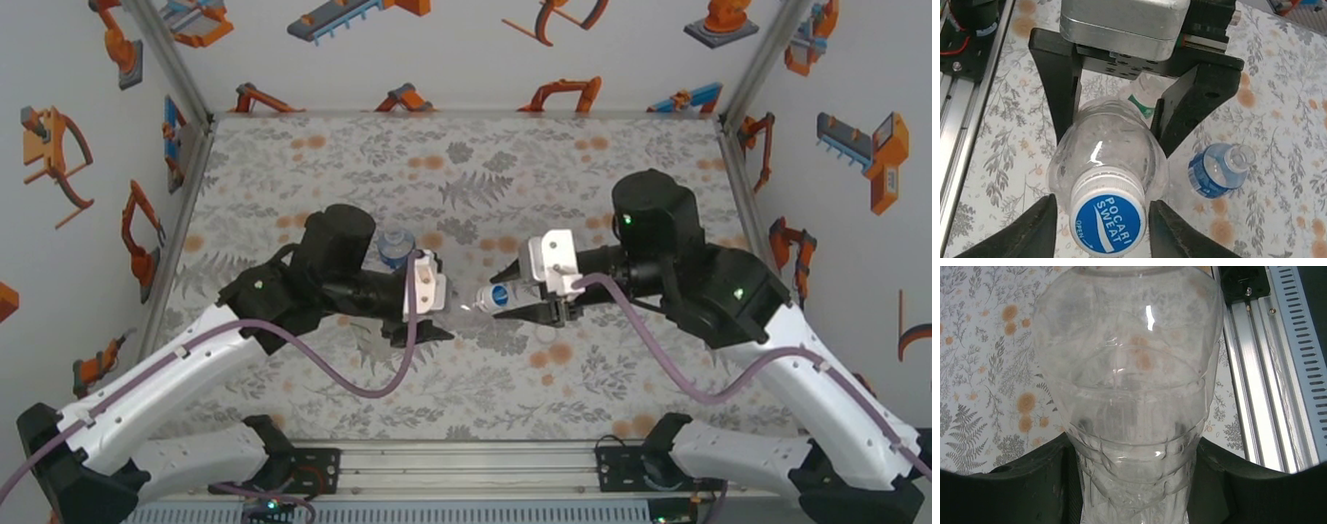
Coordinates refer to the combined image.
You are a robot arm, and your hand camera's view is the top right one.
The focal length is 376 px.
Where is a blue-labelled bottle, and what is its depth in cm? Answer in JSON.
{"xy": [1216, 171], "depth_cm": 46.0}
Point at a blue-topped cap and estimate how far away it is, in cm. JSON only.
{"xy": [1110, 221], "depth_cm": 14.1}
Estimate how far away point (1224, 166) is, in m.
0.454
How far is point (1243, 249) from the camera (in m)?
0.576
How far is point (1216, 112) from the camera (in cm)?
64.9
